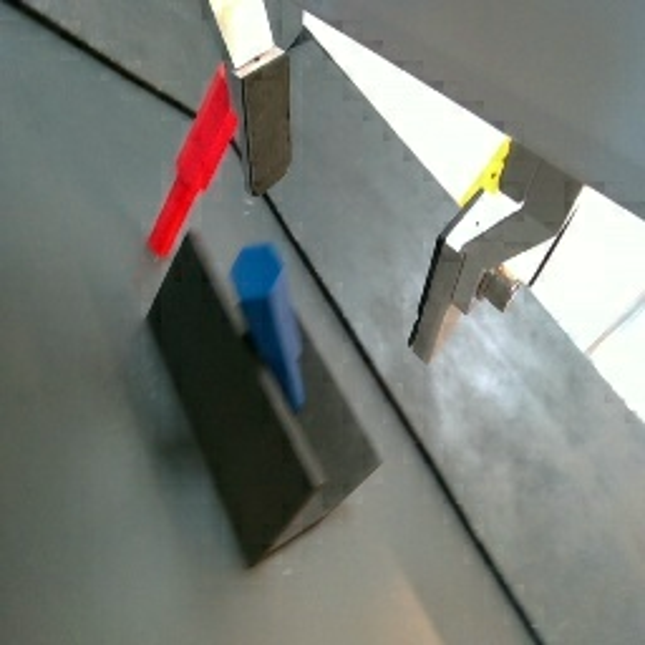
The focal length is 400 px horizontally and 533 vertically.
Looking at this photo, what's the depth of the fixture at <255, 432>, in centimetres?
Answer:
Close to 17.5 cm.
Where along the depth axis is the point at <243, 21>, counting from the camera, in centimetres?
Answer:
Close to 17.5 cm.
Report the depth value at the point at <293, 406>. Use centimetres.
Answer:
Looks like 23.7 cm.
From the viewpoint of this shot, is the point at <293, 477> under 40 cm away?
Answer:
Yes.
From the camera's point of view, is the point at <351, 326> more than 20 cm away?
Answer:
Yes.
